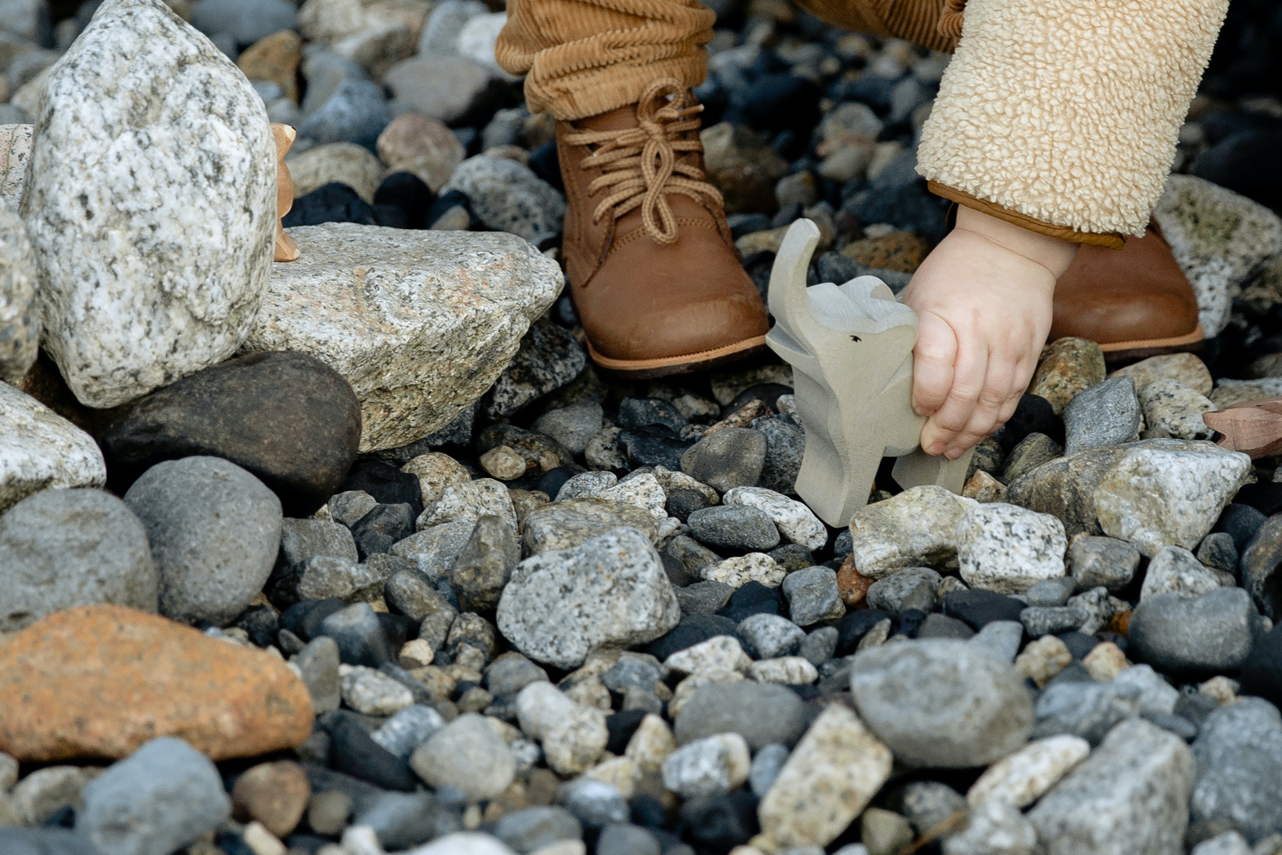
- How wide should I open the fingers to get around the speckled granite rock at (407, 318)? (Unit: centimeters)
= 10.9
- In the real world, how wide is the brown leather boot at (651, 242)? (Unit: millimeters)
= 69
